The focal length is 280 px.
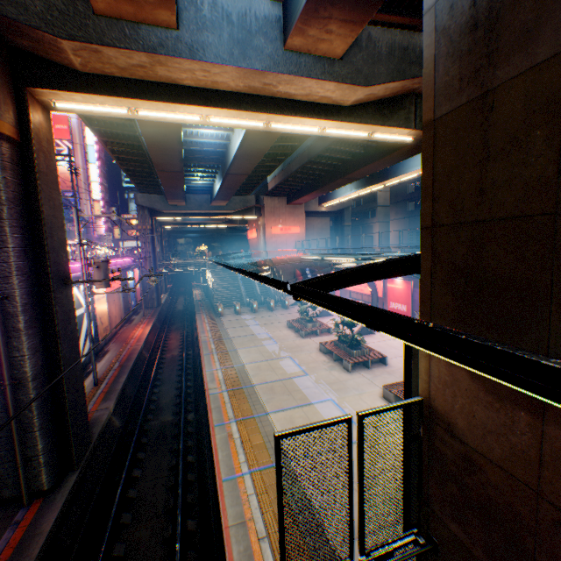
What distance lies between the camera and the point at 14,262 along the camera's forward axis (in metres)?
8.06

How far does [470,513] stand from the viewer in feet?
12.7

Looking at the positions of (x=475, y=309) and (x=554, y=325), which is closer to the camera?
(x=554, y=325)

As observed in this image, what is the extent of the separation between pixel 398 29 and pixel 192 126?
12.3m

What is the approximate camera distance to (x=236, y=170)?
23016 mm

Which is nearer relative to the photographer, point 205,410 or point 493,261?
point 493,261

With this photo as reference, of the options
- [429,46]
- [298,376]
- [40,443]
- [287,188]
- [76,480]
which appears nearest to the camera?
[429,46]

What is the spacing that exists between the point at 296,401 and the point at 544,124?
43.1 ft

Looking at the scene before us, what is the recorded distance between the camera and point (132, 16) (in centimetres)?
776

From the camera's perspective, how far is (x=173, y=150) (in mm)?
17938

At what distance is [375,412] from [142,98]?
11282 mm

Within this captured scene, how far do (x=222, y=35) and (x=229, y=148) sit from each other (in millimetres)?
12889

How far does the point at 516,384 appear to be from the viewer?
4.98 feet

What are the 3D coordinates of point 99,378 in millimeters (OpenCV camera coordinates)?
(-11001, 5940, 17047)

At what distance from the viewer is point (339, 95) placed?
10672mm

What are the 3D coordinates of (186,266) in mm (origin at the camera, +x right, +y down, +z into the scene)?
(-14981, -2299, 44594)

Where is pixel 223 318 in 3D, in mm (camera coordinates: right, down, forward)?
(-6297, 4182, 30766)

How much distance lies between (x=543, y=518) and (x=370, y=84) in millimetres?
12179

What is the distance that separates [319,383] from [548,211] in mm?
13870

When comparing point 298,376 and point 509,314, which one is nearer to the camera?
point 509,314

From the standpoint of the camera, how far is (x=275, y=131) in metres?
12.2

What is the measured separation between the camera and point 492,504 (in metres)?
3.58

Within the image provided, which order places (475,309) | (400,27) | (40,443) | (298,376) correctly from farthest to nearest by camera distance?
(298,376) > (400,27) > (40,443) > (475,309)
